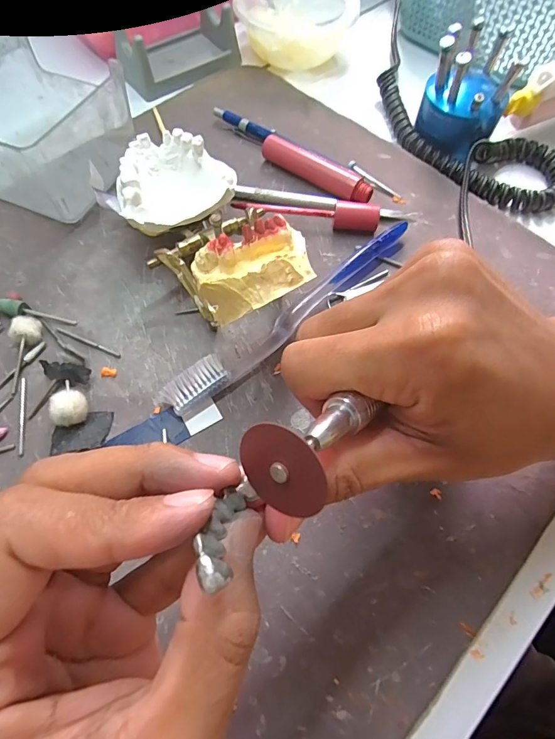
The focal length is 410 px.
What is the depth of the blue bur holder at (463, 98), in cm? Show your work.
Endpoints: (504, 28), (445, 154)
Physical span ≈ 10.0 cm
Apparent span = √((504 − 445)² + (154 − 28)²) = 139 px
Depth = focal length × physical span ÷ apparent span = 410 × 10.0 ÷ 139 = 29.5 cm
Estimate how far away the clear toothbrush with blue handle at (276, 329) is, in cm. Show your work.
Endpoints: (170, 408), (398, 222)
Physical span ≈ 17.6 cm
Apparent span = √((398 − 170)² + (408 − 222)²) = 294 px
Depth = focal length × physical span ÷ apparent span = 410 × 17.6 ÷ 294 = 24.5 cm
